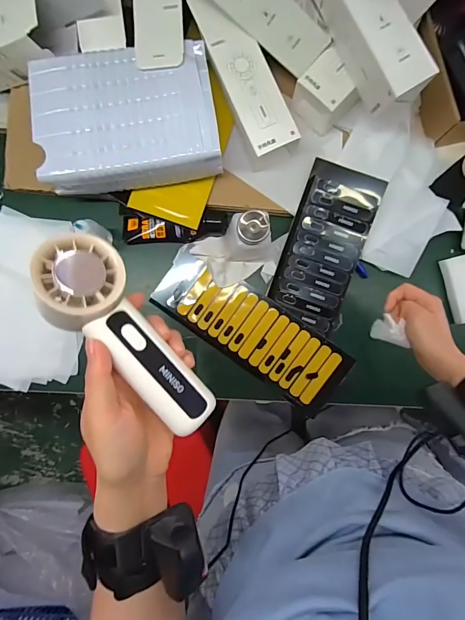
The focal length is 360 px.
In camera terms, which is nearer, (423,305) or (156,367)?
(156,367)

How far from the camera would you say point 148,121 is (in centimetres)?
46.5

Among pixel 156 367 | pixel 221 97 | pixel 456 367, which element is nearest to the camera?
pixel 156 367

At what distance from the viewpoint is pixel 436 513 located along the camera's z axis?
0.37 metres

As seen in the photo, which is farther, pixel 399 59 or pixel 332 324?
pixel 332 324

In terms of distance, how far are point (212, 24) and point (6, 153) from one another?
0.35 meters

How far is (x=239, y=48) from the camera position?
0.48 metres

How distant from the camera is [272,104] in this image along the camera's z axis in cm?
48.3

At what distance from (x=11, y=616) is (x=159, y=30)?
159.8 centimetres

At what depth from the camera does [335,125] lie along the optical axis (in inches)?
21.06

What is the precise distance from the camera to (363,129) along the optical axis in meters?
0.53

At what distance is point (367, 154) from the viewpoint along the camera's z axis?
53.5 cm

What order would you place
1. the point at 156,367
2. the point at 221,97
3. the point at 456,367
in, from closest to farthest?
the point at 156,367, the point at 456,367, the point at 221,97

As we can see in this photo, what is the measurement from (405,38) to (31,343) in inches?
25.59

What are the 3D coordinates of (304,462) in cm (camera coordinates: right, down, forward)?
(9.1, 19.0, 45.4)

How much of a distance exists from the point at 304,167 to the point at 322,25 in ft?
0.57

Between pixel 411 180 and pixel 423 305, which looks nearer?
pixel 423 305

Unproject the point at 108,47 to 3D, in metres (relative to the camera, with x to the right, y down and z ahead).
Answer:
(-0.169, -0.358, 0.496)

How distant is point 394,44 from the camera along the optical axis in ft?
1.38

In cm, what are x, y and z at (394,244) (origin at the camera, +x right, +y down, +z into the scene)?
(24.4, -9.8, 54.8)

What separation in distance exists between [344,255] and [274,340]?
0.544 feet

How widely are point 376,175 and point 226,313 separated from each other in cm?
30.1

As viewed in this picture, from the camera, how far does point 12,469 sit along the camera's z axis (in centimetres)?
124.7
